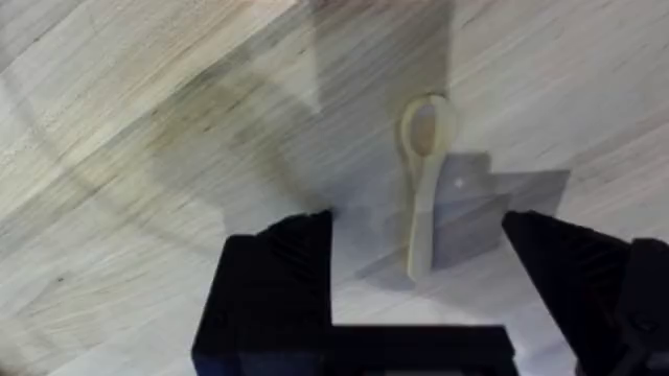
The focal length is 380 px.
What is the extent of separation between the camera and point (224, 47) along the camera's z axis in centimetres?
16.1

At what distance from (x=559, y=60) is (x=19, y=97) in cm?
24.0

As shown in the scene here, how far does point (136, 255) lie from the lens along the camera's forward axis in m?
0.21

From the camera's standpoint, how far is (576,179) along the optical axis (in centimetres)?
20.6

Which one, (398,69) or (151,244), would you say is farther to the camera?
(151,244)

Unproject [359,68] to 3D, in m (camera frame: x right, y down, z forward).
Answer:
(0.012, -0.055, 0.169)

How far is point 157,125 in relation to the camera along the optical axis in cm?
17.5

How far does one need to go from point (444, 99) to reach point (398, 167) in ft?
0.13

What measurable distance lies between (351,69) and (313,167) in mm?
51

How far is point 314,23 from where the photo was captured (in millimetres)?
159

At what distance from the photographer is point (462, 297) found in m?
0.24

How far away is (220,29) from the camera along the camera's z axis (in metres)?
0.16

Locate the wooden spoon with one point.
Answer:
[422, 171]

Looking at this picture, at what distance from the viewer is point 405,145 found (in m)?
0.19

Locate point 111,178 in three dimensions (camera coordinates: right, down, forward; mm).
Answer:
(-108, -7, 186)

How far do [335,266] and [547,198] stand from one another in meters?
0.12

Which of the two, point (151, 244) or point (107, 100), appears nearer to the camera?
point (107, 100)

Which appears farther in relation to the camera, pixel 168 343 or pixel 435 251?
pixel 168 343
